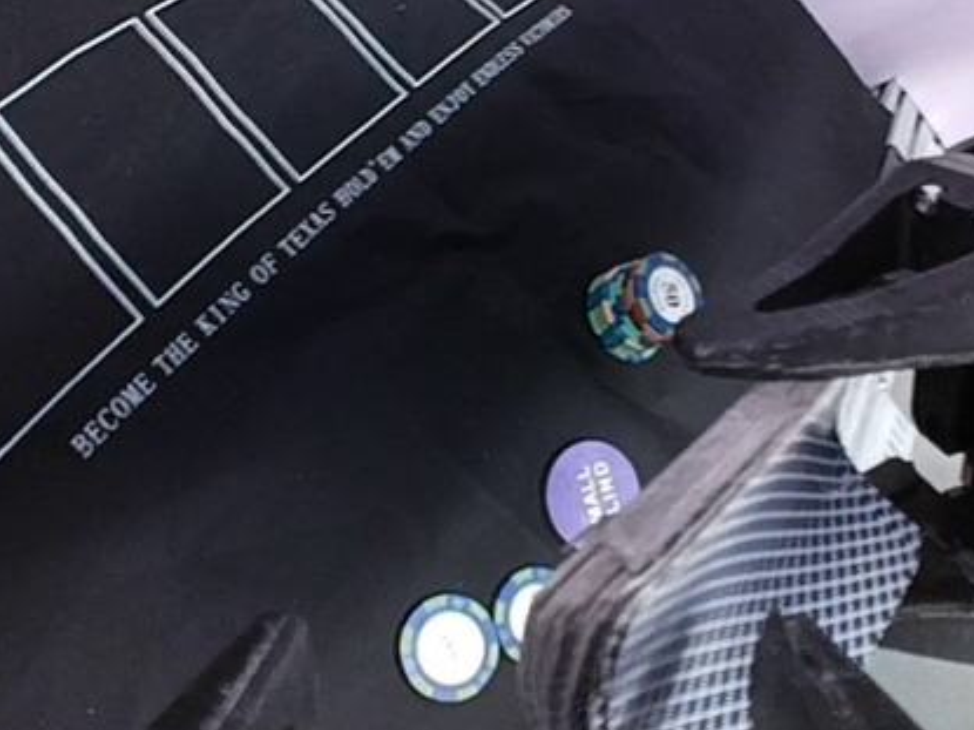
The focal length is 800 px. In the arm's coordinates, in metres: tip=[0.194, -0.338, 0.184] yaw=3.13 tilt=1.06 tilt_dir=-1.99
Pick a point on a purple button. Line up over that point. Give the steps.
Purple button: pixel (585, 484)
Spot straight below the gripper: (534, 655)
Gap right in the image: about 0.144 m
Gap up in the image: about 0.065 m
Image right, in the arm's axes = (cos(yaw), sin(yaw)) = (cos(3.13), sin(3.13)) = (-1.000, 0.012)
Image up, in the arm's axes = (-sin(yaw), cos(yaw)) = (-0.012, -1.000)
Move = gap right * image right + gap up * image up = 0.144 * (-1.000, 0.012) + 0.065 * (-0.012, -1.000) = (-0.145, -0.063) m
Target = tip + move = (0.194, -0.338) + (-0.145, -0.063) = (0.049, -0.401) m
Length of the move = sqrt((-0.145)^2 + (-0.063)^2) = 0.158 m
Lined up already (within 0.02 m)? 0.158 >= 0.02, so no
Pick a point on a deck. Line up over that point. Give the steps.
Deck: pixel (820, 538)
Spot straight below the gripper: (534, 655)
Gap right in the image: about 0.054 m
Gap up in the image: about 0.017 m
Image right, in the arm's axes = (cos(yaw), sin(yaw)) = (cos(3.13), sin(3.13)) = (-1.000, 0.012)
Image up, in the arm's axes = (-sin(yaw), cos(yaw)) = (-0.012, -1.000)
Move = gap right * image right + gap up * image up = 0.054 * (-1.000, 0.012) + 0.017 * (-0.012, -1.000) = (-0.054, -0.016) m
Target = tip + move = (0.194, -0.338) + (-0.054, -0.016) = (0.140, -0.354) m
Length of the move = sqrt((-0.054)^2 + (-0.016)^2) = 0.056 m
Lined up already (within 0.02 m)? 0.056 >= 0.02, so no
